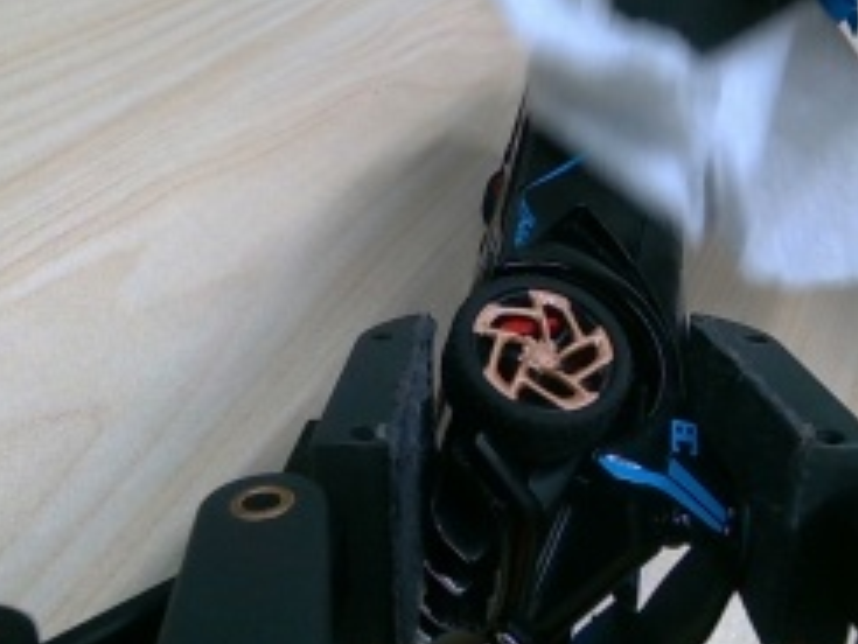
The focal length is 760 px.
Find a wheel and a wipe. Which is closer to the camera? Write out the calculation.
Wheel: at (537, 358), depth ≈ 8.5 cm
Wipe: at (744, 138), depth ≈ 10.8 cm
Compare the depths: 8.5 < 10.8
Answer: wheel
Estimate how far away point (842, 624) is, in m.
0.070
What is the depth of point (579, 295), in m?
0.089
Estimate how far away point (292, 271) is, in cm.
16.5
